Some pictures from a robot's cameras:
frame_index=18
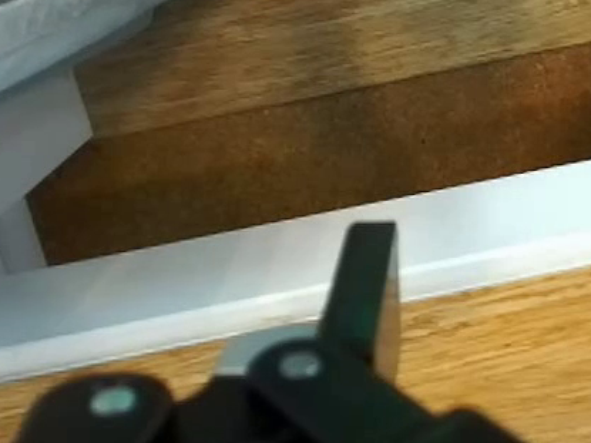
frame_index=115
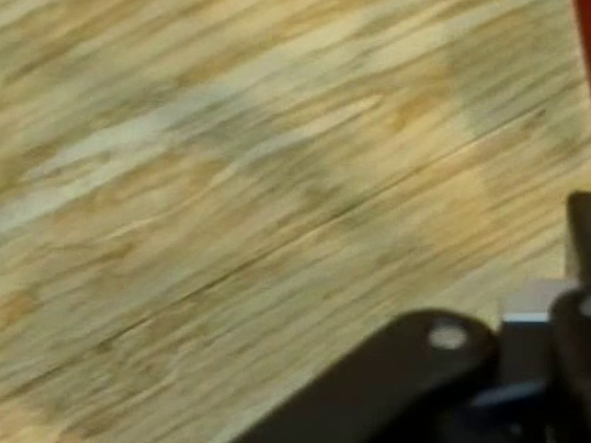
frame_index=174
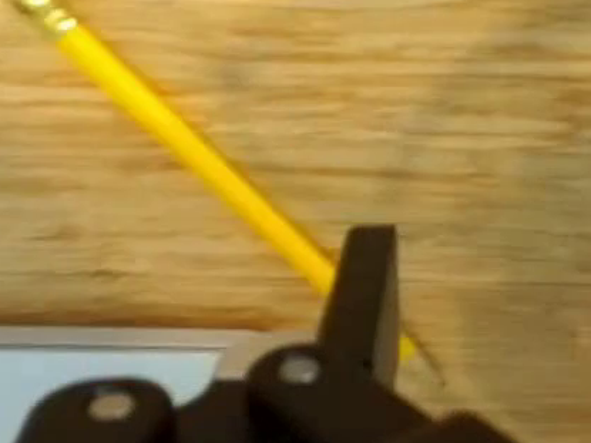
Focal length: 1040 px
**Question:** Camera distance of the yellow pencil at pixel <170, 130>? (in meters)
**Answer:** Around 0.25 m.

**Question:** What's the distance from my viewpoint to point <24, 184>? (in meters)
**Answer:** I'd estimate 0.28 m.

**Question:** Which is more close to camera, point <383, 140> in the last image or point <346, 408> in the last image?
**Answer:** Closer: point <346, 408> in the last image

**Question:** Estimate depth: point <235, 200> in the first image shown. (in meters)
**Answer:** Its depth is about 1.39 m.

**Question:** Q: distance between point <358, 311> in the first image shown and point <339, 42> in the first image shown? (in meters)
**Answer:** About 1.20 m, straight-line.

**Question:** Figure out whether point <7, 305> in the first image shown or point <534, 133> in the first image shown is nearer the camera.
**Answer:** Point <7, 305> in the first image shown.

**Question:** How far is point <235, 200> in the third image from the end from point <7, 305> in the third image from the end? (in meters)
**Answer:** 0.67 m or so.

